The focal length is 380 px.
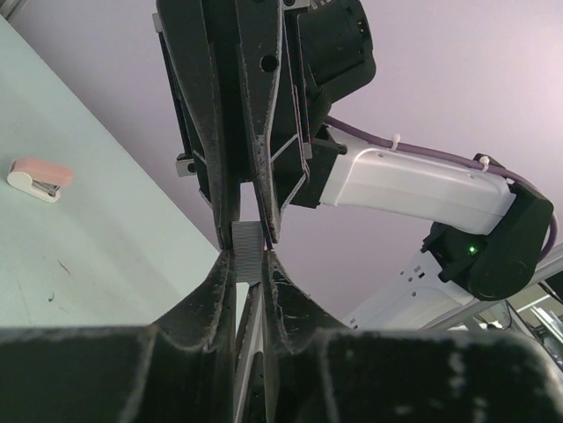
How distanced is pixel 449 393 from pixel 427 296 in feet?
1.452

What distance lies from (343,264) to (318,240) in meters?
0.078

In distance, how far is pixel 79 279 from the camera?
429 millimetres

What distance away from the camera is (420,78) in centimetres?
67.6

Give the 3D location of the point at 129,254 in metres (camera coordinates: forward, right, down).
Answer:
(0.529, -0.219, 0.062)

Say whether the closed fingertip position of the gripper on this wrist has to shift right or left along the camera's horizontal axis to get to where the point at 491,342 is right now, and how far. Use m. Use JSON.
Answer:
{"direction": "right", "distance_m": 0.031}

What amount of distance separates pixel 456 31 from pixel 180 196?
582mm

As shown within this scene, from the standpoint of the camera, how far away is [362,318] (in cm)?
49.6

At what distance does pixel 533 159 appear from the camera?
71.4cm

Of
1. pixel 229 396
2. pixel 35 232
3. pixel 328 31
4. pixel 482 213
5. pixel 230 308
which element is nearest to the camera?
pixel 229 396

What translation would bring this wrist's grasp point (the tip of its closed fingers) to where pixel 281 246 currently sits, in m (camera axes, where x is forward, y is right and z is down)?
(0.663, 0.010, 0.056)

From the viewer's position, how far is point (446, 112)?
27.34 inches

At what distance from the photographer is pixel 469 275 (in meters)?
0.398

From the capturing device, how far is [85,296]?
1.381 feet

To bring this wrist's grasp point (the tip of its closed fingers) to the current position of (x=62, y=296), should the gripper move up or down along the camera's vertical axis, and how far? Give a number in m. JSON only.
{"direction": "down", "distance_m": 0.075}

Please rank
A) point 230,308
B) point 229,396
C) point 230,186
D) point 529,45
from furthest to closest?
point 529,45 → point 230,186 → point 230,308 → point 229,396

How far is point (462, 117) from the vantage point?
2.285ft

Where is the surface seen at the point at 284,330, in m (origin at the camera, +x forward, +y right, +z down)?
(0.074, 0.000, 0.023)

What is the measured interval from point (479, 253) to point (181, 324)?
385 mm

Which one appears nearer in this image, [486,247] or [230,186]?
[230,186]

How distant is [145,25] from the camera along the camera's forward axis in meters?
0.667

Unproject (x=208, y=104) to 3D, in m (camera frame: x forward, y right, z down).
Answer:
(0.162, -0.032, -0.046)

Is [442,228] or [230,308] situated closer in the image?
[230,308]

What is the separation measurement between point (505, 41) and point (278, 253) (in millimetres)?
554

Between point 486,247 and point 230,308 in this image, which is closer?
point 230,308

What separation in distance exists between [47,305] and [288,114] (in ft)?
1.109

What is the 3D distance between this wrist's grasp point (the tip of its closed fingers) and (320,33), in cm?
17.9
